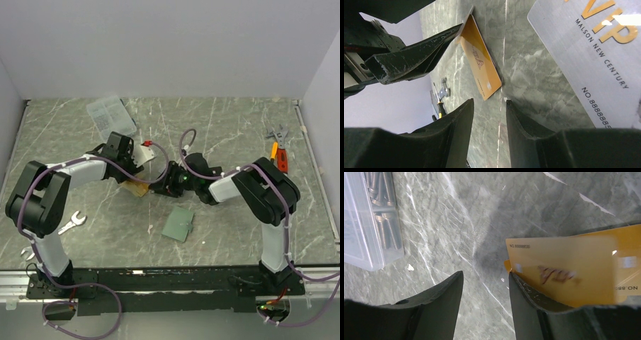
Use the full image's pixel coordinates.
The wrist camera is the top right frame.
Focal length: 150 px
> Distance between end-effector fingertips and the silvery-white rectangular plastic card at pixel (589, 59) in metres? Roughly is fine.
0.10 meters.
> Side of the orange-gold rectangular plastic card at pixel (481, 68) with respect to the end effector: left or right?
Left.
> find the forward offset of the orange-gold rectangular plastic card at pixel (481, 68) from the fingertips along the tool axis
Use metres. Roughly is fine.
0.05 meters.
